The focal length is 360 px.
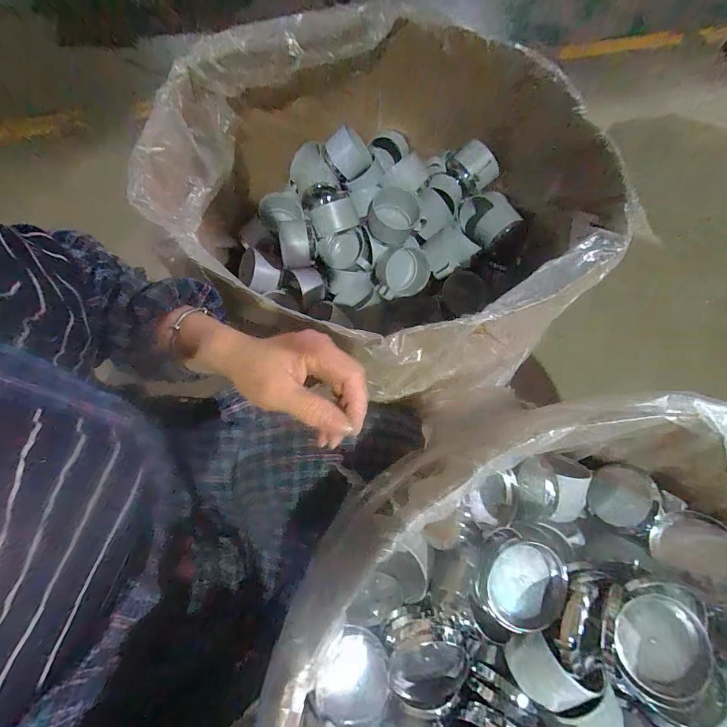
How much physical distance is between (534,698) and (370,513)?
0.901ft

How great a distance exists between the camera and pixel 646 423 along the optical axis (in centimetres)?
31.7

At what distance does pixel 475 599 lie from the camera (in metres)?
0.390

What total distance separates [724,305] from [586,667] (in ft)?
5.925

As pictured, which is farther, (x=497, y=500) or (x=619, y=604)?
(x=497, y=500)

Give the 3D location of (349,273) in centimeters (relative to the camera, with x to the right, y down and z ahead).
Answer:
(-2.8, -18.3, 73.0)

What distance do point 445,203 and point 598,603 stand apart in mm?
704

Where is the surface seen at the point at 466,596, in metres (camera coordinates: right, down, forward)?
(0.113, 0.256, 0.394)

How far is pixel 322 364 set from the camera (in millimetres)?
262

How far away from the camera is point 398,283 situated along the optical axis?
0.742 m

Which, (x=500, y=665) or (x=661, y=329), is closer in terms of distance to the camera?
(x=500, y=665)

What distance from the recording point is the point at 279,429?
439 mm

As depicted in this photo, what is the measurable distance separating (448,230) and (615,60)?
1.860m

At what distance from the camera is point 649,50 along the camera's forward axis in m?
1.738

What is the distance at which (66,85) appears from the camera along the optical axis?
914 millimetres

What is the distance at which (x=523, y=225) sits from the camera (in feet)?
2.313

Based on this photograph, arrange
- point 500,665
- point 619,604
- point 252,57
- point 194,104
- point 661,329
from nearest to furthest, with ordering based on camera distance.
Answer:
point 619,604, point 500,665, point 194,104, point 252,57, point 661,329

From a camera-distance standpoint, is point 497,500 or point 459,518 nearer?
point 459,518

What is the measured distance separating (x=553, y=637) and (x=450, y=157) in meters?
0.814

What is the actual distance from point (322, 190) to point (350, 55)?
234 mm

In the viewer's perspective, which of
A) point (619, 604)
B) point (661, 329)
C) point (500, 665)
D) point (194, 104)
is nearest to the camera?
point (619, 604)

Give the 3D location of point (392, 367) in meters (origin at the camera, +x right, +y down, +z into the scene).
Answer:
(0.032, 0.004, 0.402)

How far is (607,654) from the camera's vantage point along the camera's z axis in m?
0.357
